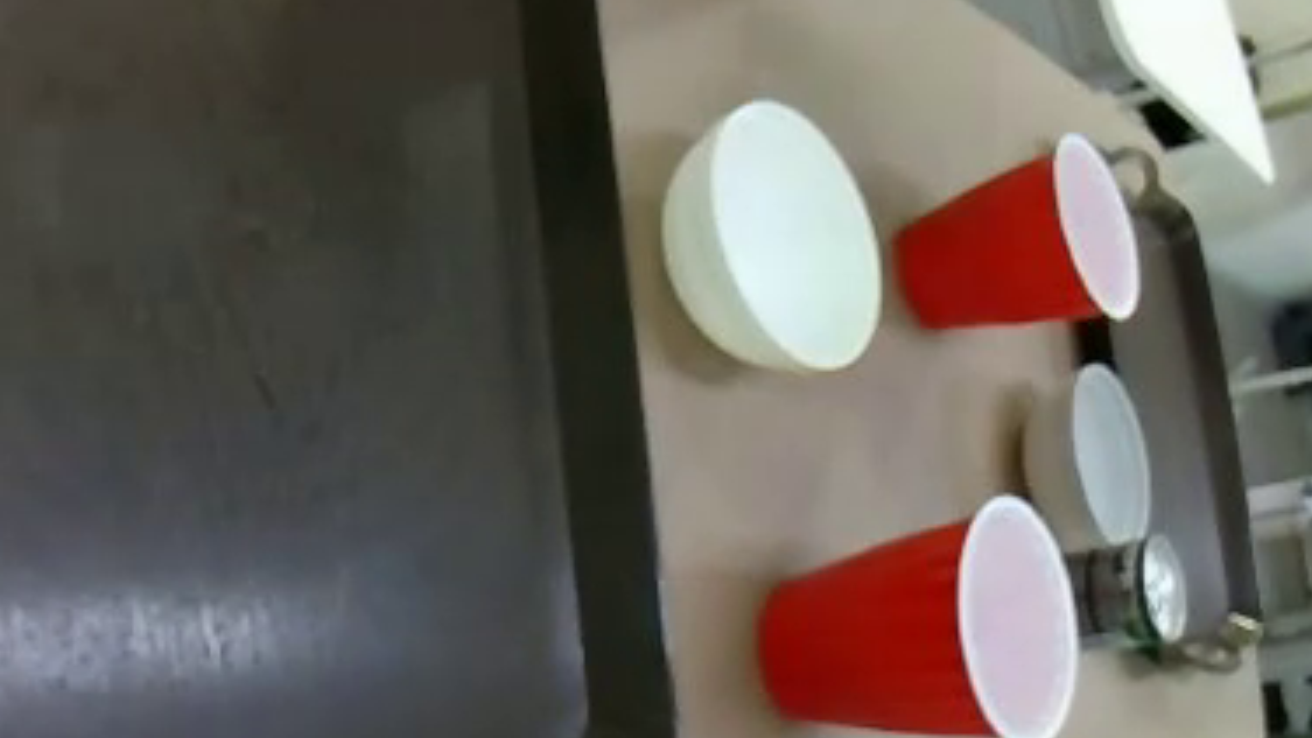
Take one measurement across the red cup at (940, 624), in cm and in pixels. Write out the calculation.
Actual span ≈ 13.2 cm
Opposite edges: (760, 624), (1075, 624)
Span in pixels = 1075 − 760 = 315 px
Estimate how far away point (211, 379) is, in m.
0.340
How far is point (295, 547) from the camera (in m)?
0.354
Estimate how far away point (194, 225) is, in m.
0.341
